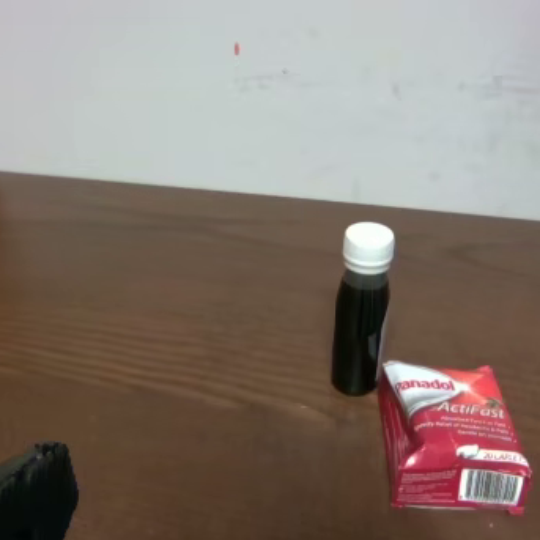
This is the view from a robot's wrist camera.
### Would the gripper have to move left or right to meet the white cap at pixel (369, 243)?
From what I can see, right.

### How far forward until the jaws are level with the white cap at pixel (369, 243)?
Still 0.207 m.

